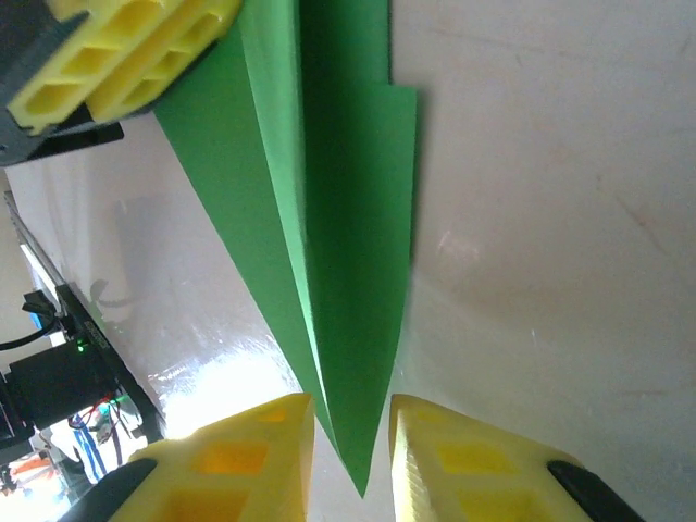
[request] Judge whether the surface at (660, 396) lies more than 0.15 m away from the camera.
[reply] Nope
[request] How far is the surface at (327, 220) beyond the surface at (459, 38) as seen from the camera? Use a full sentence.
[reply] Relative to the camera, the surface at (327, 220) is deeper than the surface at (459, 38) by 0.029 m.
[request] Please tell me the depth of the surface at (472, 211) as seen from the camera. Use a full sentence.
[reply] From the viewpoint of this photo, the surface at (472, 211) is 0.079 m away.
[request] How much extra distance from the camera does the surface at (195, 21) have compared with the surface at (206, 437)? Use a full sentence.
[reply] From the camera, the surface at (195, 21) is more distant than the surface at (206, 437) by 0.024 m.
[request] Could you estimate how far the surface at (589, 303) is from the camera? Use a full sentence.
[reply] The distance from the camera to the surface at (589, 303) is 0.069 m.
[request] how far the surface at (195, 21) from the surface at (589, 303)
Use a full sentence.
[reply] Between the surface at (195, 21) and the surface at (589, 303), the distance is 0.099 m.
[request] What is the Euclidean distance between the surface at (206, 437) and the surface at (660, 396)? Use a full sentence.
[reply] The direct distance between the surface at (206, 437) and the surface at (660, 396) works out to 0.073 m.
